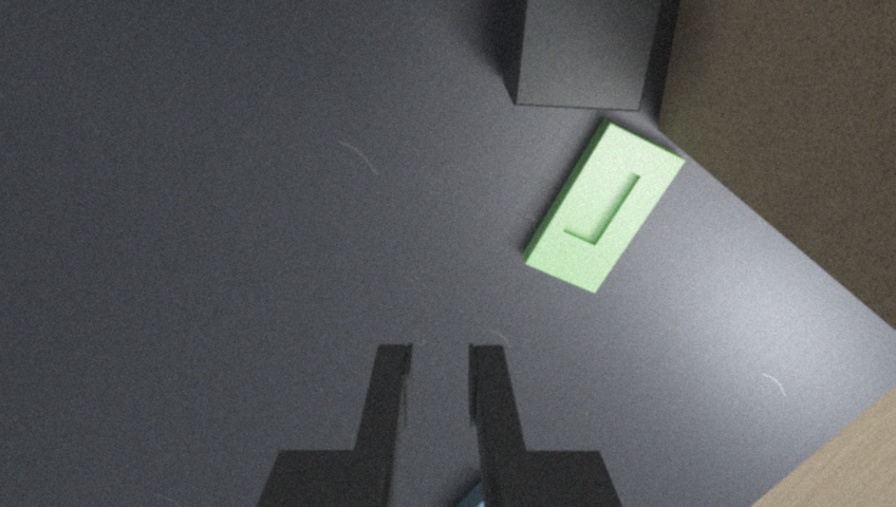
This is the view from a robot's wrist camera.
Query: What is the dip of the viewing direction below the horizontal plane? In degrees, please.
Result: 63 deg
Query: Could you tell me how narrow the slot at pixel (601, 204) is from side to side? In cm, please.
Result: 1.9 cm
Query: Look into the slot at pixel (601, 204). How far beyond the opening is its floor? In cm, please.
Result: 0.4 cm
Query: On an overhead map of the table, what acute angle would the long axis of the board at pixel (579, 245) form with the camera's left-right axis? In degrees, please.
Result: 65 deg
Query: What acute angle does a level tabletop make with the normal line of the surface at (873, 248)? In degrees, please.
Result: 0 deg
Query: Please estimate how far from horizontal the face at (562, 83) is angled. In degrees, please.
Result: 0 deg
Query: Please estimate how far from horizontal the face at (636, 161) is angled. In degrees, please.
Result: 0 deg
